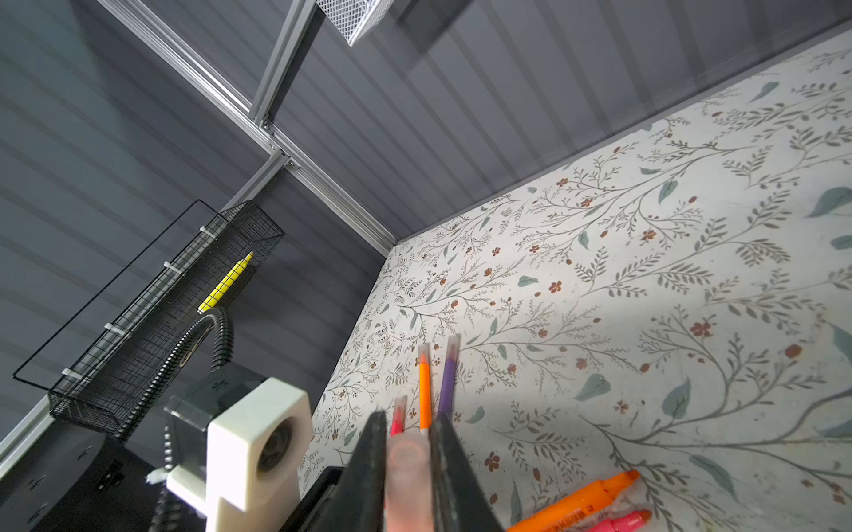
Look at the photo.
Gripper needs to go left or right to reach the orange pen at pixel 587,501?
right
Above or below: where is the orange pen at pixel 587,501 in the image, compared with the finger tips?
Below
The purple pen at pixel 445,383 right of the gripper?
Yes
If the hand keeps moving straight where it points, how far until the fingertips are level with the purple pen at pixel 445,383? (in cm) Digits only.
22.2
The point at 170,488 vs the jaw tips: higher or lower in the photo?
Lower
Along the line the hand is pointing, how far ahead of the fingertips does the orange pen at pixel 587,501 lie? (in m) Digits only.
0.060
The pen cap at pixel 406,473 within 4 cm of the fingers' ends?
Yes
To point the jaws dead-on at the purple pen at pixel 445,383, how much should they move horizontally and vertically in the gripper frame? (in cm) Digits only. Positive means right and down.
4.9, 22.7
